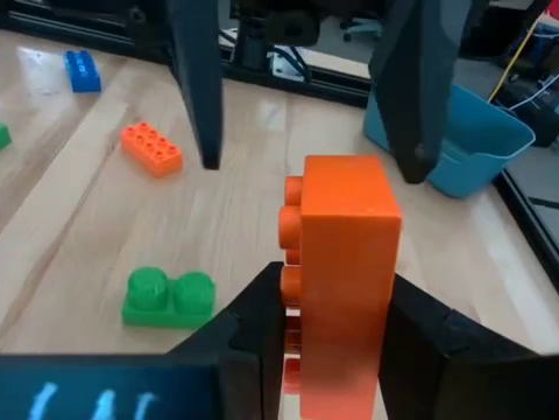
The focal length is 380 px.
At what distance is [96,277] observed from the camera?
0.29 meters

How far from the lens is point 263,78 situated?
0.56m

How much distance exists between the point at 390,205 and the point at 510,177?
1.714 ft

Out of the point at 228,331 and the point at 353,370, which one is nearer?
the point at 228,331

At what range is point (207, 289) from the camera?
26.5cm

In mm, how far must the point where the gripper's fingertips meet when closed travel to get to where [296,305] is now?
27

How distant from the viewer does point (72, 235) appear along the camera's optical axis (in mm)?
314

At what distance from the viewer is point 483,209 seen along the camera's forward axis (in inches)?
18.57

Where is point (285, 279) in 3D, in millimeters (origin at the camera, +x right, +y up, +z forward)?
(1, -15, 83)

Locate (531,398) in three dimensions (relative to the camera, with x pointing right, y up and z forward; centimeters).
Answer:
(2.7, -2.0, 4.0)

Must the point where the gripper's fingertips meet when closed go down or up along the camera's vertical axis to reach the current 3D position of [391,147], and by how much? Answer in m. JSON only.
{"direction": "up", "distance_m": 0.038}

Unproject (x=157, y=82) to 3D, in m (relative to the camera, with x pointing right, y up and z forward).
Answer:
(-0.165, 0.173, 0.514)

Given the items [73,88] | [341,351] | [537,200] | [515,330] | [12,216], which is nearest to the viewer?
[341,351]

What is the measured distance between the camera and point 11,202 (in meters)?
0.32

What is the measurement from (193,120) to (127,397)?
64 mm

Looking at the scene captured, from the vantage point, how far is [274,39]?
149mm

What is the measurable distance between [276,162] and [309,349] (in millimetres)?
371

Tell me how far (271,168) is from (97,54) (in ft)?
1.05

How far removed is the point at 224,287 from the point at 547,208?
95.04 inches

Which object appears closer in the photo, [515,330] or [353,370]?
[353,370]

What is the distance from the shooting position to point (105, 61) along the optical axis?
52.4 centimetres

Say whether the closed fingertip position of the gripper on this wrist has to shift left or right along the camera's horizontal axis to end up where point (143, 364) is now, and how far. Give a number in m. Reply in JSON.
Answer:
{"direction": "left", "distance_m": 0.025}

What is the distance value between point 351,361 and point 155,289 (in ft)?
0.65

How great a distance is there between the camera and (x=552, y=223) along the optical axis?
2.03 meters

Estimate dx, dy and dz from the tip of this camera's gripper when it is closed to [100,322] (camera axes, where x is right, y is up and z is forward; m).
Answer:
(-0.139, -0.061, 0.158)

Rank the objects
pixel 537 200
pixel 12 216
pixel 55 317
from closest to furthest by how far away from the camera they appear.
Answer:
pixel 55 317 → pixel 12 216 → pixel 537 200

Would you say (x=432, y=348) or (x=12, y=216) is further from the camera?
(x=12, y=216)
